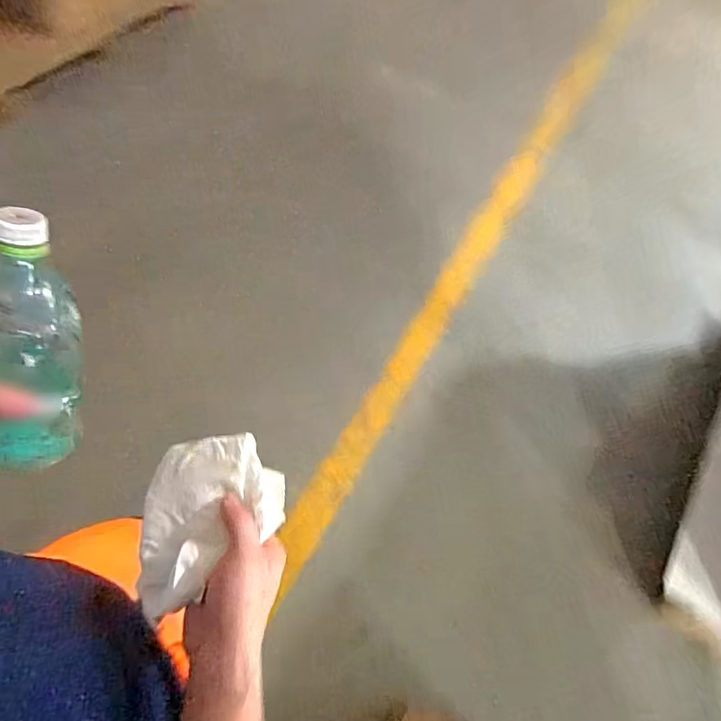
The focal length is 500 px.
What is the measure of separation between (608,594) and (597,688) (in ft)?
0.797

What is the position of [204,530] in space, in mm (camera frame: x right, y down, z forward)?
(-124, 134, 377)

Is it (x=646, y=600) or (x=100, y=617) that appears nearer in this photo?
(x=100, y=617)

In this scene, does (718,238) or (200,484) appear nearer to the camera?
(200,484)

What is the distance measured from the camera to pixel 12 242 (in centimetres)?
28.8

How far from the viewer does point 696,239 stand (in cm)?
201.8

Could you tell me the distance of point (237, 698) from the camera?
313 millimetres

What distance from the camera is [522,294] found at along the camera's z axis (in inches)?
87.43

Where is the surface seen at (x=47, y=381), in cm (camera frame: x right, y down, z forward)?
(-23.6, 1.6, 35.3)

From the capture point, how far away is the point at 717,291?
195.1 centimetres

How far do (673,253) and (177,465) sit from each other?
2.157 m

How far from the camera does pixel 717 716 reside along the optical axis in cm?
128.7

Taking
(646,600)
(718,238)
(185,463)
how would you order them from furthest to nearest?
(718,238)
(646,600)
(185,463)

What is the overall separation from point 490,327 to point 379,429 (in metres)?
0.903

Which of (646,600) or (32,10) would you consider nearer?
(646,600)

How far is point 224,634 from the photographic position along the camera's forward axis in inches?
12.90

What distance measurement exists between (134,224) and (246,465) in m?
0.942

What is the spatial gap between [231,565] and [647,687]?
1.492 m

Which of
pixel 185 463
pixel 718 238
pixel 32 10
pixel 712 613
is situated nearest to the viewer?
pixel 185 463

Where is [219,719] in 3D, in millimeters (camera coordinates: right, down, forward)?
(-92, 233, 308)

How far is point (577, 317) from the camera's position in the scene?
84.43 inches

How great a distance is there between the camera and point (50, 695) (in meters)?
0.303

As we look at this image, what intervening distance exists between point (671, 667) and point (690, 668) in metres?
0.041
